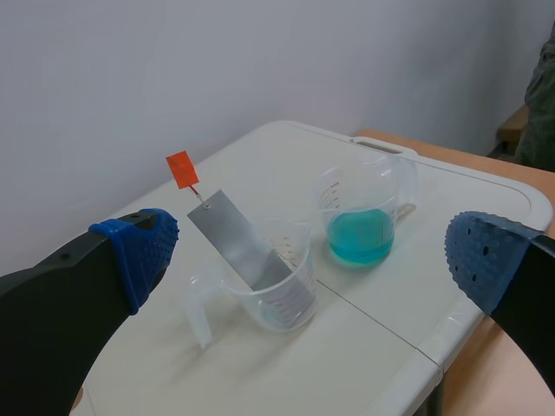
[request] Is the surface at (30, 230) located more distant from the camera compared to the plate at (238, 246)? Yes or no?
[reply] yes
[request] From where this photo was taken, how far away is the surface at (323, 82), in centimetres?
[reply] 92.5 centimetres
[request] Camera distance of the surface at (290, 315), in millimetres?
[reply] 336 millimetres
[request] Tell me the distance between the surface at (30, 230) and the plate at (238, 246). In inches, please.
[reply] 18.9 inches
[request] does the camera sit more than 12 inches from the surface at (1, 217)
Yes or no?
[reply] yes
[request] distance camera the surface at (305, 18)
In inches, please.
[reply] 32.0 inches
